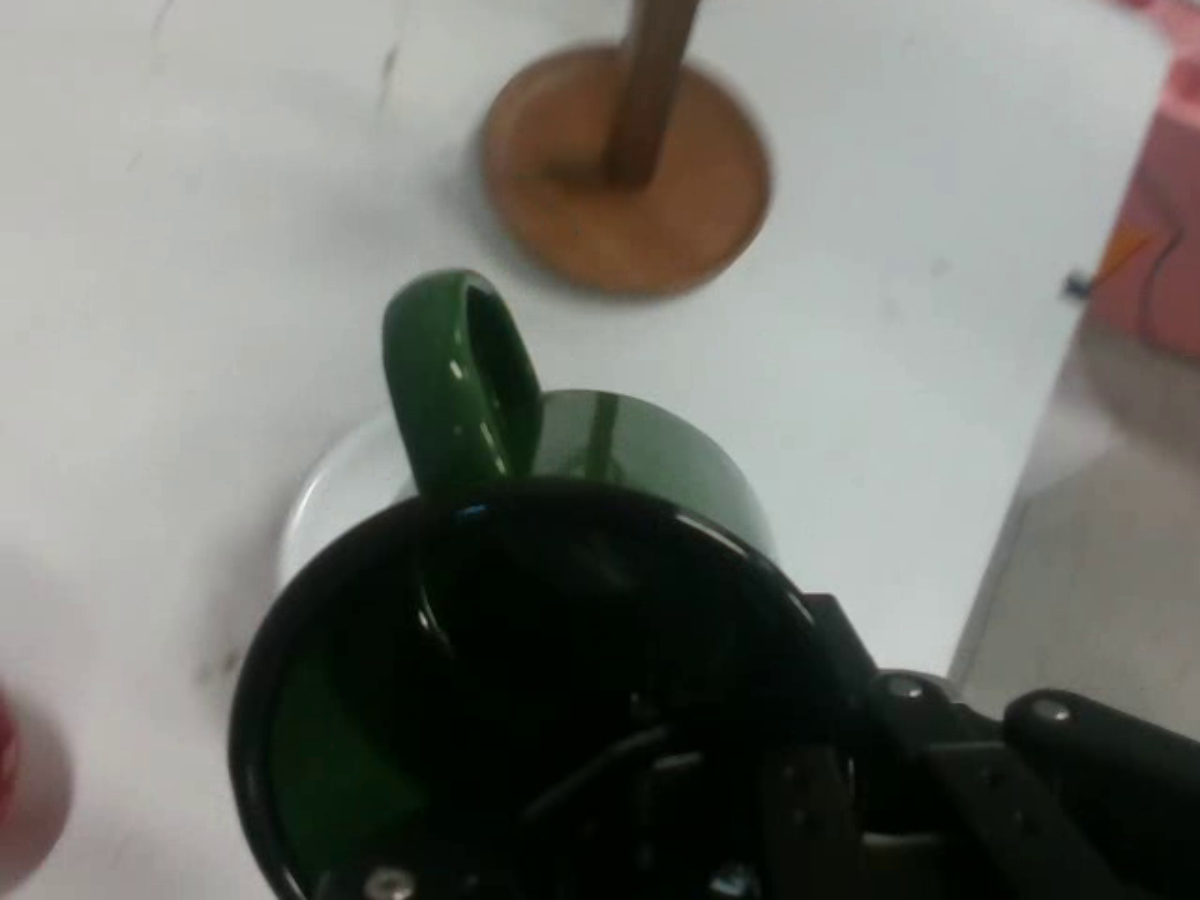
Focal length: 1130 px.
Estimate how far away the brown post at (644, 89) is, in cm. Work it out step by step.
True size ≈ 2.3 cm
Edge pixels: (625, 85), (673, 97)
Apparent size = sqrt((673 - 625)^2 + (97 - 85)^2) = 49 px
Depth = focal length * true size / apparent size = 1130 * 2.3 / 49 = 53.0 cm
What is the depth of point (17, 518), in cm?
47.6
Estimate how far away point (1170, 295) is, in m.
1.180
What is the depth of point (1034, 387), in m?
0.576
